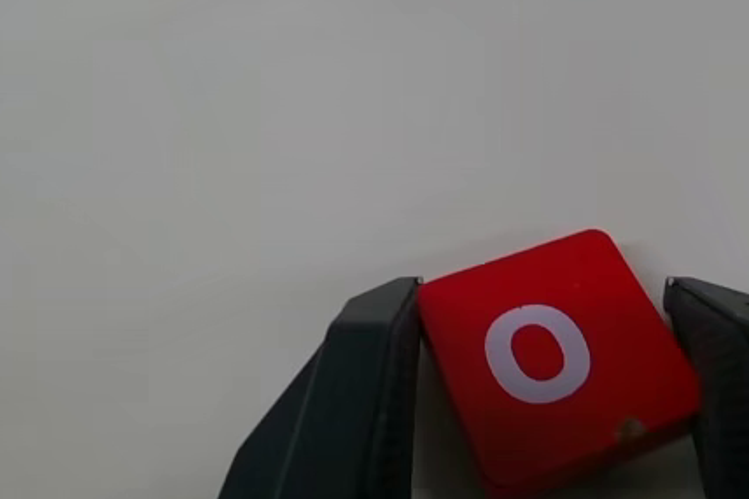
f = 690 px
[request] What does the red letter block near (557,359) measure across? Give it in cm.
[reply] Roughly 3.1 cm.
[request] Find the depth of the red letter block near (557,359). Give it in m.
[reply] Roughly 0.093 m.
